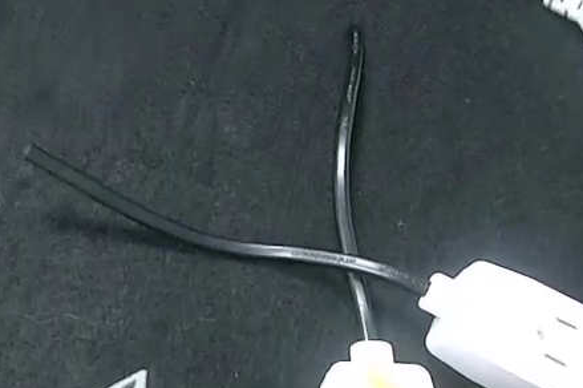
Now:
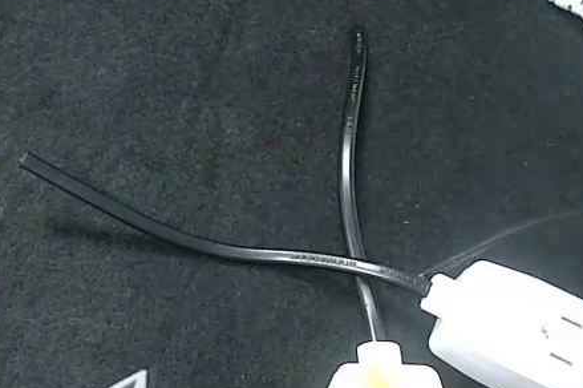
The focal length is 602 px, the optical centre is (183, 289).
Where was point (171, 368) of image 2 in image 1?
[166, 365]
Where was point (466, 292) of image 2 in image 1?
[464, 291]
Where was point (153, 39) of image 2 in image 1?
[152, 34]
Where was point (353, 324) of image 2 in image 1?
[346, 323]
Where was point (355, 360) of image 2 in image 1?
[347, 359]
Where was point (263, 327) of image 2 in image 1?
[258, 325]
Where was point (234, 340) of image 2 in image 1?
[229, 338]
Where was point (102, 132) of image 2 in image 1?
[100, 127]
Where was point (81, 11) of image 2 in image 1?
[80, 4]
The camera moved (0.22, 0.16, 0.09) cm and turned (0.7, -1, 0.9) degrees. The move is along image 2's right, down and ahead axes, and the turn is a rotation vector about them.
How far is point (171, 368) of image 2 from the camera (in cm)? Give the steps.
In image 1: (166, 365)
Lens distortion: small
Without the rotation = (166, 365) rotated by (-0.7, 1, -0.9) degrees = (178, 373)
Parallax in x = 178 − 171 = 7 px, too small to triangulate
Depth by eye ≈ 18.0 cm
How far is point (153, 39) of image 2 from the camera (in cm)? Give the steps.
In image 1: (152, 34)
Lens distortion: small
Without the rotation = (152, 34) rotated by (-0.7, 1, -0.9) degrees = (159, 43)
Parallax in x = 159 − 153 = 6 px, too small to triangulate
Depth by eye ≈ 22.3 cm
